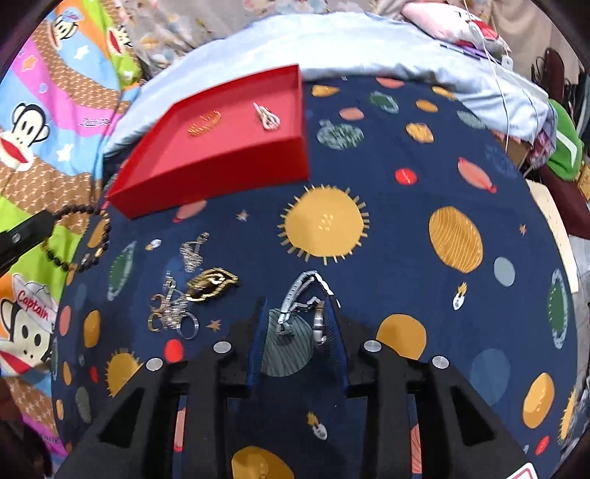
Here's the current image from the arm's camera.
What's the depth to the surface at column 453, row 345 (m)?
0.114 m

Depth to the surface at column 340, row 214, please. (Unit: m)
0.177 m

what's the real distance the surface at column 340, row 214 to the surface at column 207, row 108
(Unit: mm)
336 mm

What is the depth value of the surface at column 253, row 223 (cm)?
19.0 cm

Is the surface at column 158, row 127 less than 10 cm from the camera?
no

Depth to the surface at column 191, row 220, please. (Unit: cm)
20.9 cm

